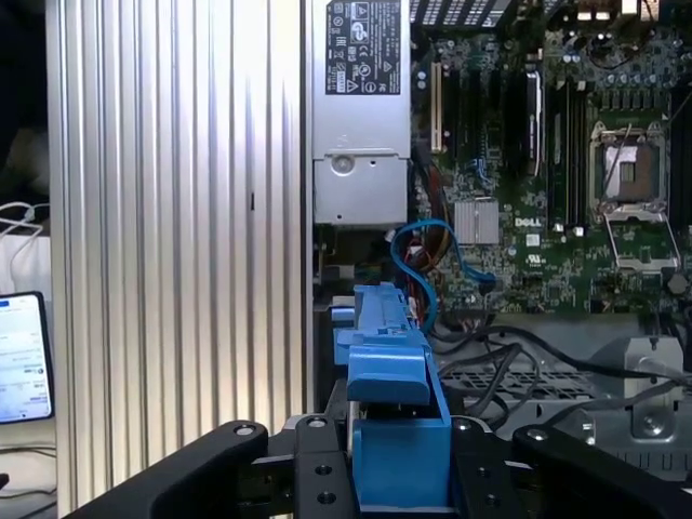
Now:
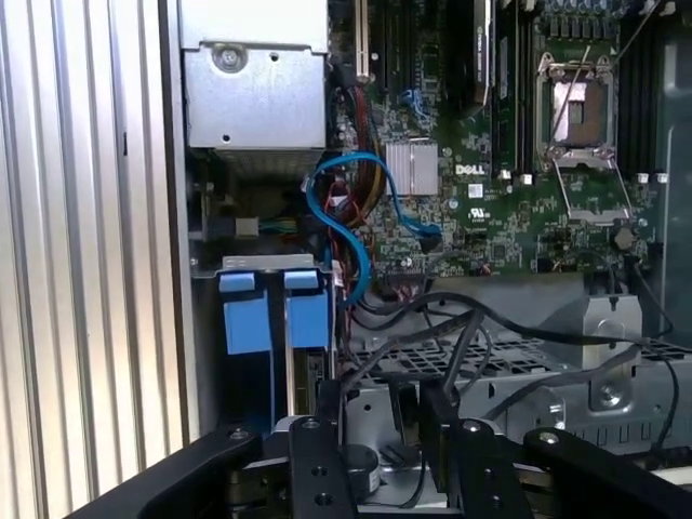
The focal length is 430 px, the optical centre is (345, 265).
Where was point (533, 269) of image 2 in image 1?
[586, 309]
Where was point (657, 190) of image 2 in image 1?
out of view
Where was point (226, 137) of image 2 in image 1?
[339, 216]
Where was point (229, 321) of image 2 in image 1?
[336, 341]
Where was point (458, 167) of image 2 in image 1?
[518, 220]
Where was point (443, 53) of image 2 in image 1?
[504, 129]
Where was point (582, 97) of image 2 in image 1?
[633, 159]
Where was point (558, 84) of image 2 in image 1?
[610, 148]
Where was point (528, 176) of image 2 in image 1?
[579, 229]
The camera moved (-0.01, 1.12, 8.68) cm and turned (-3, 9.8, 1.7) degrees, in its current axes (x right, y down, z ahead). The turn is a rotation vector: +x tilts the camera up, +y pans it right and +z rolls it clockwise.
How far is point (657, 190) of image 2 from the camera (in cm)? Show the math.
Match in image 1: out of view, so can't triangulate
Depth by eye ≈ 40.1 cm
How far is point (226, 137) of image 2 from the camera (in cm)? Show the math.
Match in image 1: (339, 216)
Lens distortion: small
Without the rotation = (339, 216) rotated by (3, -9.8, -1.7) degrees = (262, 193)
Disparity in y = 193 − 137 = 56 px
Pixels from centre = 193 − 265 = -72 px
Depth = (focal length × move down − pixels from centre × move ahead) / disparity = (430 × 1.12 − (-72) × 8.68) / 56 = (481.6 − (-624.96)) / 56 = 1106.56 / 56 = 19.8 cm
